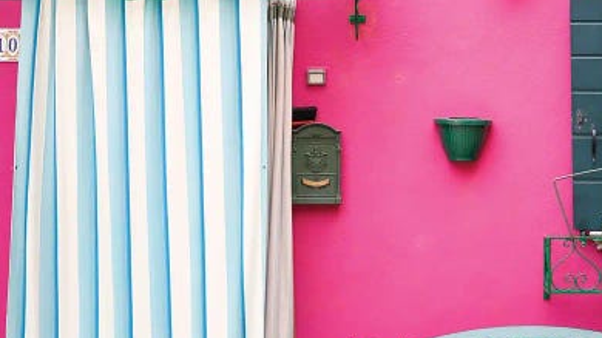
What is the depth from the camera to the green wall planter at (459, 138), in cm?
643.8
